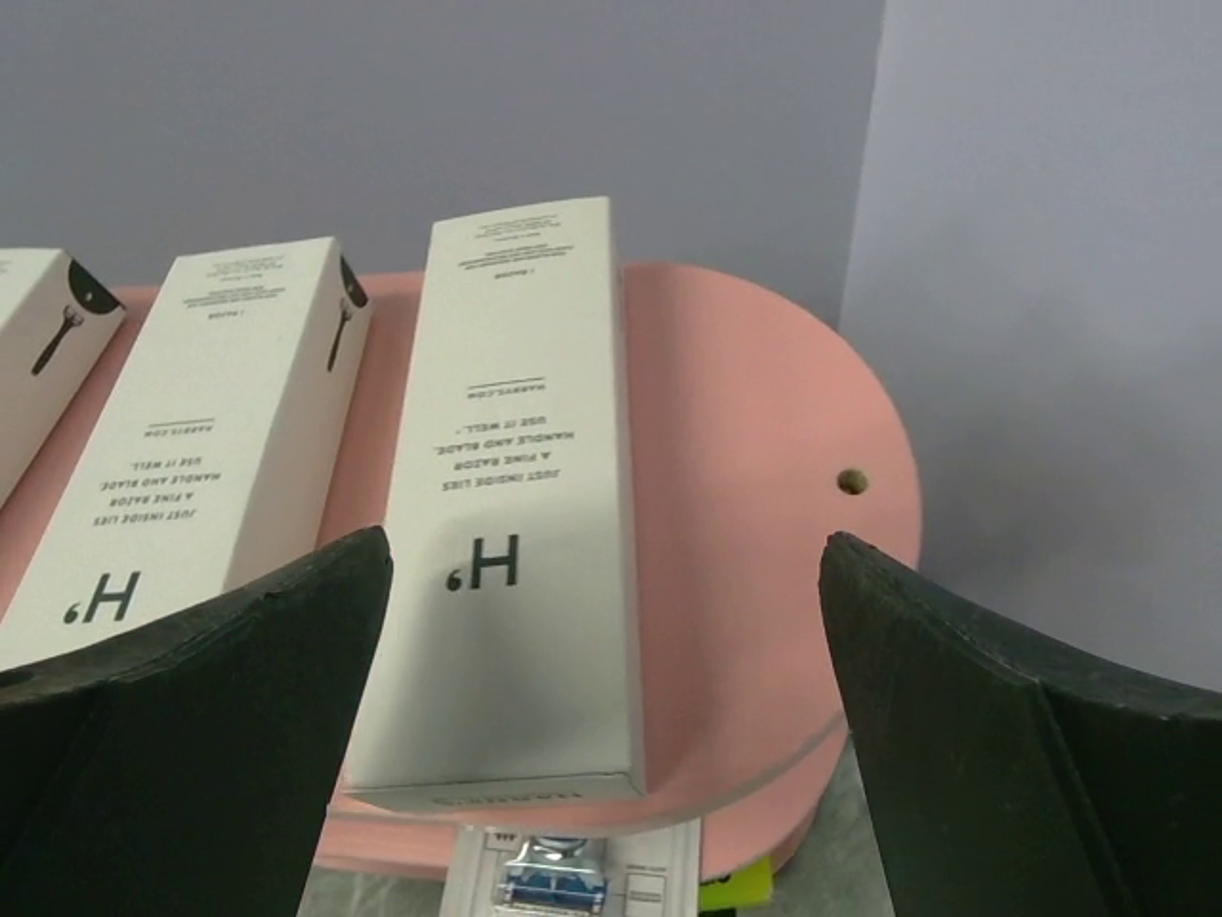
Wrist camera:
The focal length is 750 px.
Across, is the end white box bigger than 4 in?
No

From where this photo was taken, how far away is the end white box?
Depth: 6.8 in.

